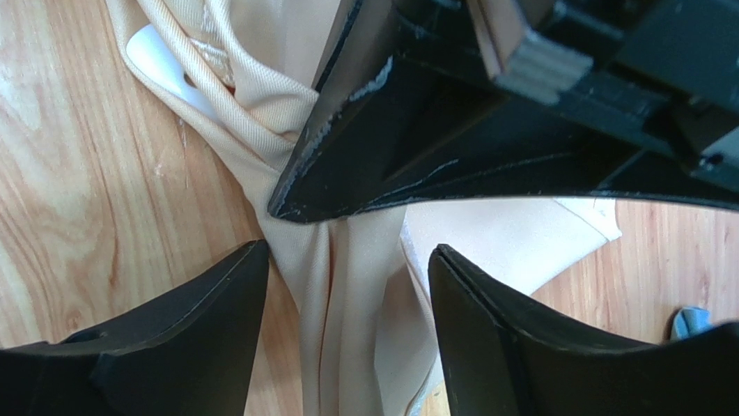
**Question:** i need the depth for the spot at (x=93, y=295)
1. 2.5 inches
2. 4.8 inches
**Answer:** 2. 4.8 inches

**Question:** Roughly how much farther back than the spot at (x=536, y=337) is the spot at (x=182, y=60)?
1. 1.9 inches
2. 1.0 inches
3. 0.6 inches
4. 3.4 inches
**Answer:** 1. 1.9 inches

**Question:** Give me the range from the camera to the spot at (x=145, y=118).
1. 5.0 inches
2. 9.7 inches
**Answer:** 1. 5.0 inches

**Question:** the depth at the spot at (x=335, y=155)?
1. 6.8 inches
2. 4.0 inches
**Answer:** 2. 4.0 inches

